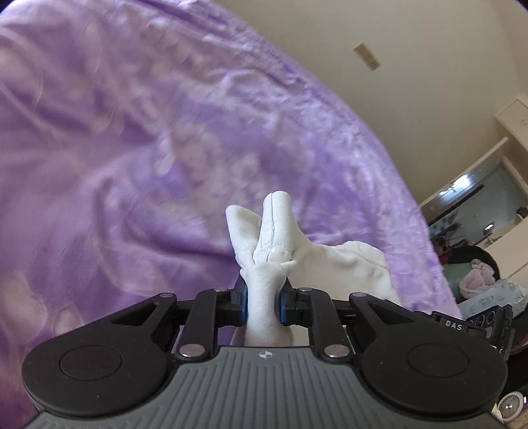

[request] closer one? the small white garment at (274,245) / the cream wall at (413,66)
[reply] Between the small white garment at (274,245) and the cream wall at (413,66), the one more in the foreground is the small white garment.
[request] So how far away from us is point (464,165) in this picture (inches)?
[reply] Point (464,165) is at a depth of 86.4 inches.
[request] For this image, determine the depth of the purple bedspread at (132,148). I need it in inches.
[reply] From the viewpoint of this photo, the purple bedspread at (132,148) is 6.8 inches away.
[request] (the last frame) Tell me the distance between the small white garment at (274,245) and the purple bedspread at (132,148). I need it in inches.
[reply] The straight-line distance between the small white garment at (274,245) and the purple bedspread at (132,148) is 5.3 inches.
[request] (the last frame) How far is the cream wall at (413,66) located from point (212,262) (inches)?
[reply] From the cream wall at (413,66) to point (212,262) it is 87.9 inches.
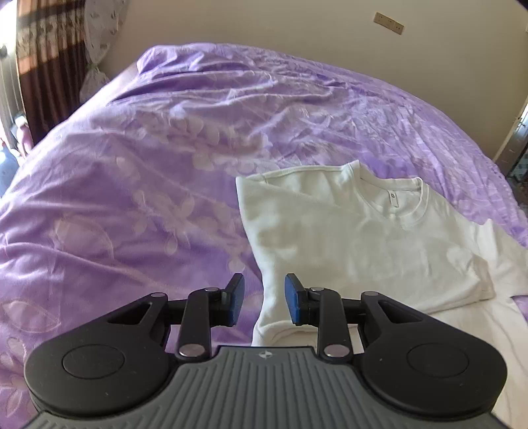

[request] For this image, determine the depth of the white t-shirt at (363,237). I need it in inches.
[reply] The distance from the camera to the white t-shirt at (363,237) is 12.7 inches.
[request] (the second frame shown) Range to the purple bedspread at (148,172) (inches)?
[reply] In camera coordinates, the purple bedspread at (148,172) has a depth of 10.8 inches.
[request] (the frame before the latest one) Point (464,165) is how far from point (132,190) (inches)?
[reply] The segment joining point (132,190) and point (464,165) has a length of 130.0 inches.
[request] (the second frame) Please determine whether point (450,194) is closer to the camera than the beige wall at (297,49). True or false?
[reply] true
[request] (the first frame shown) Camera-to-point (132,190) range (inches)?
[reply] Point (132,190) lies at roughly 6.0 inches from the camera.
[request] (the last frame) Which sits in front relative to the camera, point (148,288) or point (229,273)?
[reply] Weighing point (148,288) against point (229,273) for camera distance, the nearer is point (148,288).
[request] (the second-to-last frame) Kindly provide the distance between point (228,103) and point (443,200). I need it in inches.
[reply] The straight-line distance between point (228,103) and point (443,200) is 127.2 inches.
